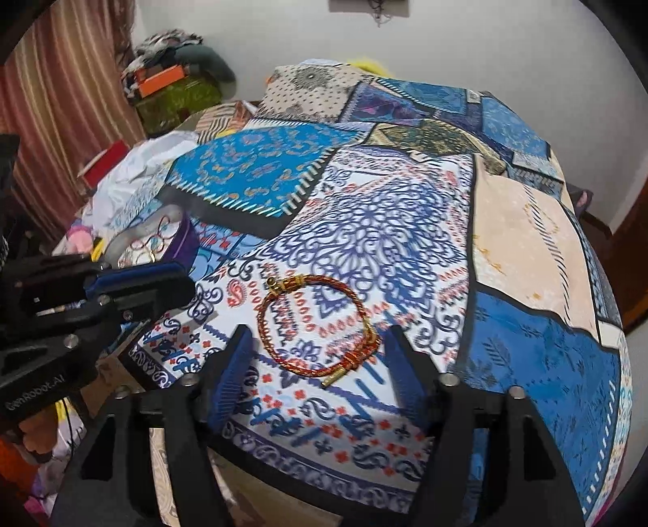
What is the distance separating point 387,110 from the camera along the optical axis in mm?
498

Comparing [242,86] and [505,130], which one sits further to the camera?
[242,86]

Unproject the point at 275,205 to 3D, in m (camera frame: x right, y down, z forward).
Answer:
(-0.041, -0.064, 0.249)

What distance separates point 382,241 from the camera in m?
0.15

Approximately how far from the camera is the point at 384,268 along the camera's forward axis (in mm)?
142

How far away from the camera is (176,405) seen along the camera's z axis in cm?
6.0

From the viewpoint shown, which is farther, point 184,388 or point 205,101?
point 205,101

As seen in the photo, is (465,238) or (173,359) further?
(465,238)

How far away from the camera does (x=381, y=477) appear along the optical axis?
0.07 m

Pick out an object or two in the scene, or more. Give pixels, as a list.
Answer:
- red bracelet (318,329)

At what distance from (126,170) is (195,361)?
0.84m

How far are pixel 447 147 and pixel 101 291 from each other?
17.88 inches

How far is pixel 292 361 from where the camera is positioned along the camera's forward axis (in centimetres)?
11.7

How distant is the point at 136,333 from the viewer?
12.6cm

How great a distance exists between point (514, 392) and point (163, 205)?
347mm

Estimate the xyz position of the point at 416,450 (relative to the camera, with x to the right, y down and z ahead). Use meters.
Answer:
(0.041, 0.075, 0.076)

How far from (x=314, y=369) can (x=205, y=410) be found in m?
0.06

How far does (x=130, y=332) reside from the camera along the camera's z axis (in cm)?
12.9
